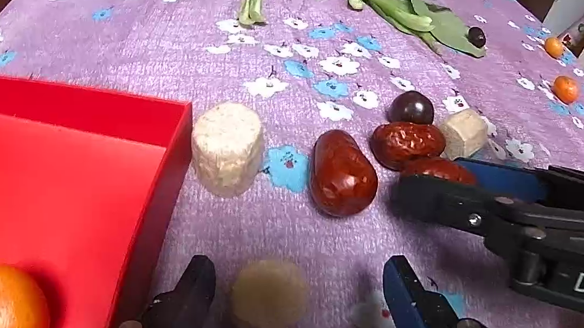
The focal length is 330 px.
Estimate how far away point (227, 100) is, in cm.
19.5
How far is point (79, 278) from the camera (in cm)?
11.5
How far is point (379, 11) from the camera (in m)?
0.306
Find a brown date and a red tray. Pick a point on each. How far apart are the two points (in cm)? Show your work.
Brown date: pixel (344, 182), depth ≈ 14.3 cm
Red tray: pixel (58, 182), depth ≈ 13.8 cm
Offset in the image plane ≈ 14.2 cm
Depth offset = 14.3 - 13.8 = 0.5 cm
Straight-line distance = sqrt(offset in the image plane^2 + depth offset^2) = sqrt(14.2^2 + 0.5^2) = 14.2 cm
